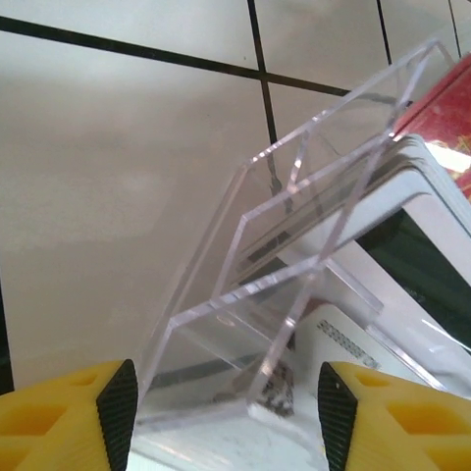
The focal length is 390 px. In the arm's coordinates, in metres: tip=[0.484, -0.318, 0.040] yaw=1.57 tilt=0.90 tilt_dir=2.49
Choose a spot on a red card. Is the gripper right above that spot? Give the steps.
Red card: pixel (459, 118)
Spot straight below the gripper: (174, 368)
Offset right in the image ≈ 0.043 m
Offset up in the image ≈ 0.065 m
Image right, in the arm's axes = (cos(yaw), sin(yaw)) = (cos(1.57), sin(1.57)) = (0.001, 1.000)
Image up, in the arm's axes = (-sin(yaw), cos(yaw)) = (-1.000, 0.001)
Move = offset right × image right + offset up × image up = 0.043 × (0.001, 1.000) + 0.065 × (-1.000, 0.001) = (-0.065, 0.043) m
New position = tip + move = (0.484, -0.318) + (-0.065, 0.043) = (0.419, -0.275) m
Distance to move = √((-0.065)² + 0.043²) = 0.078 m
Lined up (within 0.02 m)? 0.078 ≥ 0.02, so no
